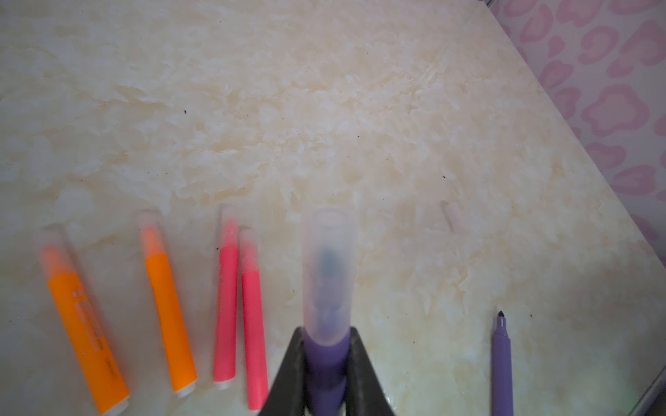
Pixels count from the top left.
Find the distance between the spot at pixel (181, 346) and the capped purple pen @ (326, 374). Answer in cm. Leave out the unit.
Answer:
15.7
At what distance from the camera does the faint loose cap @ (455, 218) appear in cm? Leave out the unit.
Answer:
30.3
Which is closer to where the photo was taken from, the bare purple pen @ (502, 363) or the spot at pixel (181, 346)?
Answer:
spot at pixel (181, 346)
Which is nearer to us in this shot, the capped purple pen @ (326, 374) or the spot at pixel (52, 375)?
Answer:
capped purple pen @ (326, 374)
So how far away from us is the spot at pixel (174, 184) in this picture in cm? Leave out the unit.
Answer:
22.0
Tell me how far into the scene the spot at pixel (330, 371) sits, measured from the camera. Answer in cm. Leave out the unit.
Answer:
6.9
